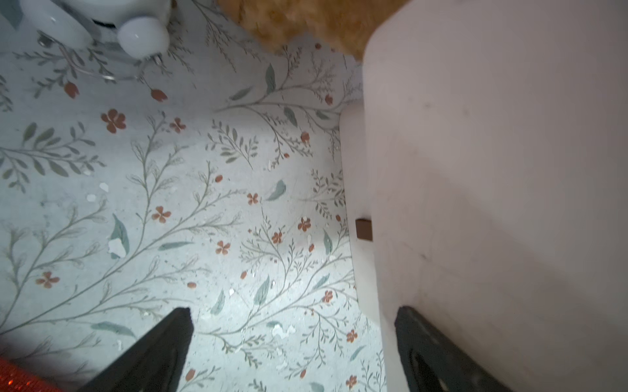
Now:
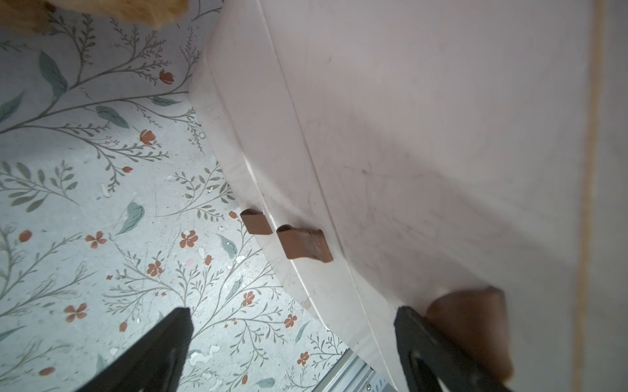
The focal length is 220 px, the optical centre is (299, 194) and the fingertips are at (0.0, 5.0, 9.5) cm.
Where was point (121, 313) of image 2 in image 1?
[246, 263]
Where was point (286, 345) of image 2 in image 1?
[341, 358]
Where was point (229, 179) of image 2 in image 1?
[345, 188]
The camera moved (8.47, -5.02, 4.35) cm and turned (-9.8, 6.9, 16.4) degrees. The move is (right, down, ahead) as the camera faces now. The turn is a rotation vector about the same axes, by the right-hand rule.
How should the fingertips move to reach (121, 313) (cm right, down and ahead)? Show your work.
Same point in image 1: (246, 263)
Lens distortion: small
Without the rotation = (246, 263) rotated by (9.8, -6.9, -16.4) degrees = (237, 241)
Parallax in x = 237 - 121 = 116 px
Pixels from centre = 237 - 299 = -62 px
Depth = (focal length · move right - pixels from centre · move ahead) / parallax = (220 · 8.47 - (-62) · 4.35) / 116 = (1863.4 - (-269.7)) / 116 = 2133.1 / 116 = 18.4 cm
Right of the camera ≈ -14.9 cm
Down from the camera ≈ 9.4 cm
From the fingertips = (right, down, depth) - fingertips = (-14.9, 9.4, 18.4) - (0.0, 5.0, 9.5) = (-14.9, 4.4, 8.9) cm
Would closing now pinch that exact spot? no
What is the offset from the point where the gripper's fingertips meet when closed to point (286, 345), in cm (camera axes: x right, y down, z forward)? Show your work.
Same point in image 1: (341, 358)
Lens distortion: small
Without the rotation = (341, 358) rotated by (9.8, -6.9, -16.4) degrees = (346, 291)
Parallax in x = 346 - 286 = 60 px
Pixels from centre = 346 - 299 = 47 px
Depth = (focal length · move right - pixels from centre · move ahead) / parallax = (220 · 8.47 - 47 · 4.35) / 60 = (1863.4 - 204.45) / 60 = 1658.95 / 60 = 27.6 cm
Right of the camera ≈ -1.6 cm
Down from the camera ≈ 17.8 cm
From the fingertips = (right, down, depth) - fingertips = (-1.6, 17.8, 27.6) - (0.0, 5.0, 9.5) = (-1.6, 12.8, 18.1) cm
Would closing now pinch that exact spot? no
